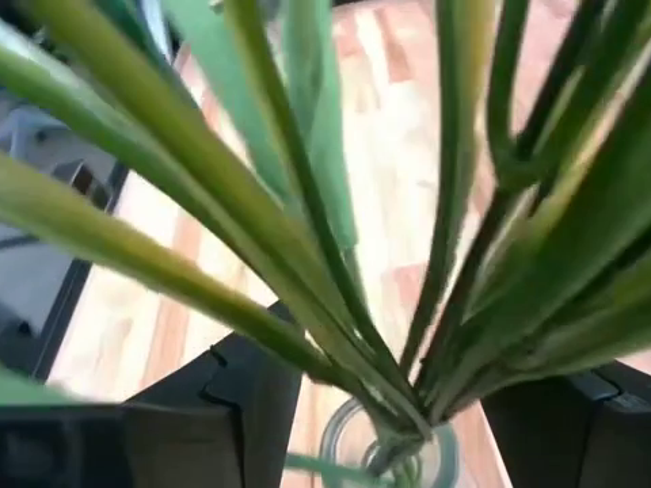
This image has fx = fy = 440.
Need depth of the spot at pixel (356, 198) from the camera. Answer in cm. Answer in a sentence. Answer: The spot at pixel (356, 198) lies at roughly 37.9 cm from the camera.
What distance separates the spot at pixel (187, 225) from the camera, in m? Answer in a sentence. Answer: Relative to the camera, the spot at pixel (187, 225) sits at a depth of 0.398 m.
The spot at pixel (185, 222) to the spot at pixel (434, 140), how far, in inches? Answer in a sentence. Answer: Going straight from the spot at pixel (185, 222) to the spot at pixel (434, 140) covers 9.5 in.
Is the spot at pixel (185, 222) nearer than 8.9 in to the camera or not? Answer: No.
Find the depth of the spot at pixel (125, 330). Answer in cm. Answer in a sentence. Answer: The camera sees the spot at pixel (125, 330) at a depth of 33.1 cm.
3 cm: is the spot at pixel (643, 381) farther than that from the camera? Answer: Yes.
